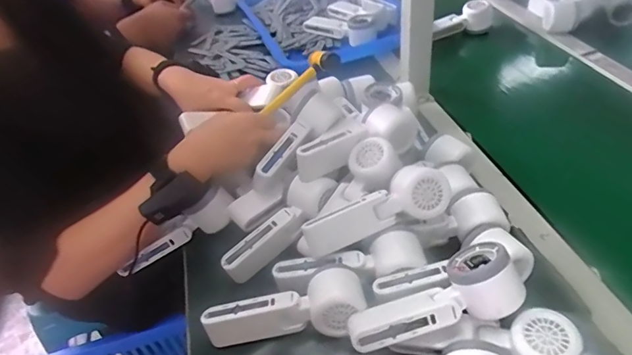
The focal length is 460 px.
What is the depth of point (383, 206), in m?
0.49
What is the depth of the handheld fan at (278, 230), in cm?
55.1
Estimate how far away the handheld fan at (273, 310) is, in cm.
48.1
